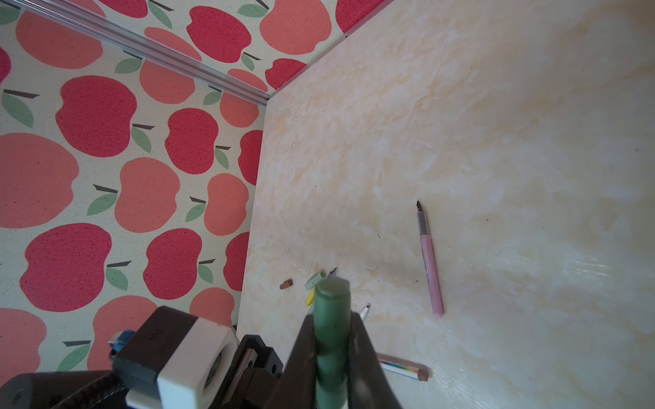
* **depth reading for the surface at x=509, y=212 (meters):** 0.218
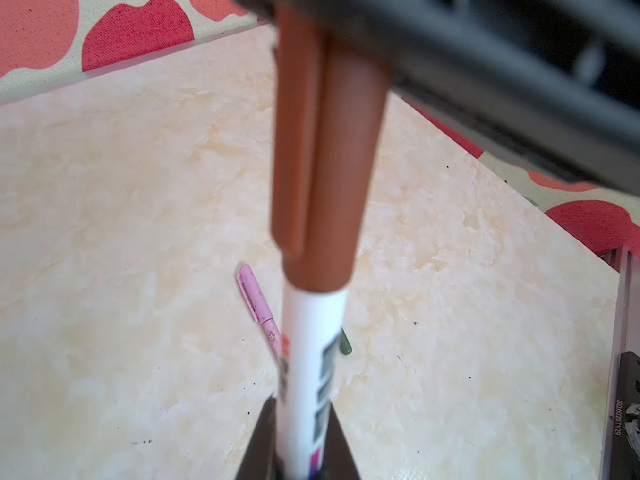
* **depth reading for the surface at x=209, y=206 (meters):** 0.347
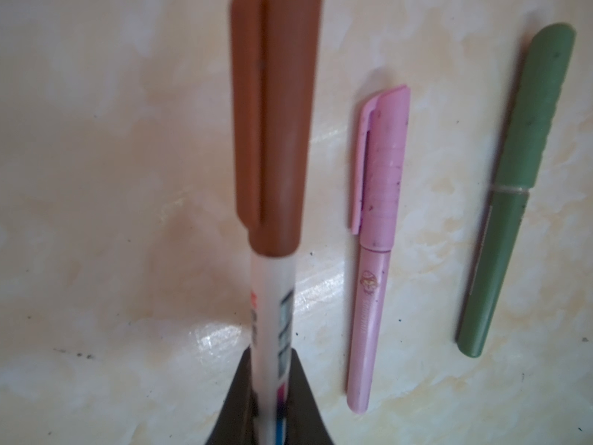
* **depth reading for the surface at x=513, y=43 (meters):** 0.113
